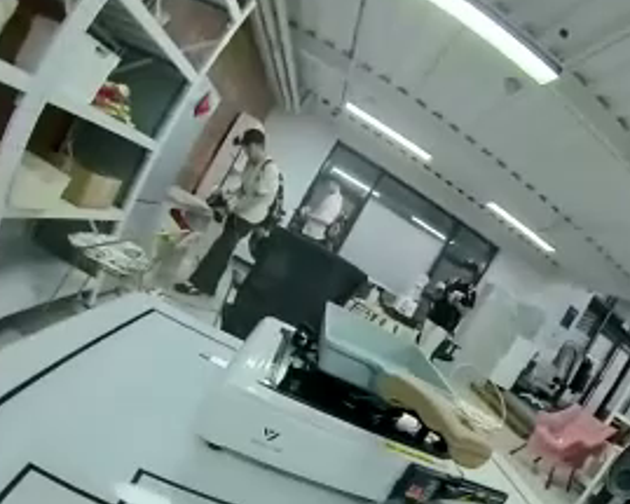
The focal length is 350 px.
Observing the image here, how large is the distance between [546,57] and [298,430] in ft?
7.423

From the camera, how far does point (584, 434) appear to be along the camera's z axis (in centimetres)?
242.0

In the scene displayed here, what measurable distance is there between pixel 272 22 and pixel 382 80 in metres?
1.347

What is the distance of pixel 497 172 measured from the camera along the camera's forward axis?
3.969 meters

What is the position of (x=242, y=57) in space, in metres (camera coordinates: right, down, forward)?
(-0.797, -1.993, 3.657)

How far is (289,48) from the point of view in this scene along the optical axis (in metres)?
3.506

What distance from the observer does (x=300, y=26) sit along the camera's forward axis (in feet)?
12.284

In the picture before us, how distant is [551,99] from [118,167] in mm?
2982

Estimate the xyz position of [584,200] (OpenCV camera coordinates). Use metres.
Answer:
(2.848, -0.704, 3.184)

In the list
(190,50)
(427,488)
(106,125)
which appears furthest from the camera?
(190,50)

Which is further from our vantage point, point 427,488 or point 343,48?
point 343,48

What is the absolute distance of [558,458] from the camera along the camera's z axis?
2349 millimetres

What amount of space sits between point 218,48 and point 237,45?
66.40 inches

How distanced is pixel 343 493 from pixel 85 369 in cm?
29.0

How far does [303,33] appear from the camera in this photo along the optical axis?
3.800m

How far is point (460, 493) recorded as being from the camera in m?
0.286

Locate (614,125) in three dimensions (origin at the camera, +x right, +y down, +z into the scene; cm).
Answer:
(202.1, -103.1, 194.6)

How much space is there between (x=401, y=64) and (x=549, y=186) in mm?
2080

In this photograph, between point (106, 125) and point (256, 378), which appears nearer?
point (256, 378)

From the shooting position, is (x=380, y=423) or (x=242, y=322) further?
(x=242, y=322)

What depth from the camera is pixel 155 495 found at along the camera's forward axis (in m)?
0.226

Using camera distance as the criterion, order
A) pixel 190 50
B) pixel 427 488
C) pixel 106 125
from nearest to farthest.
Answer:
pixel 427 488, pixel 106 125, pixel 190 50

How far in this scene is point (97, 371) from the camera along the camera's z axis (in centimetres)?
34.0
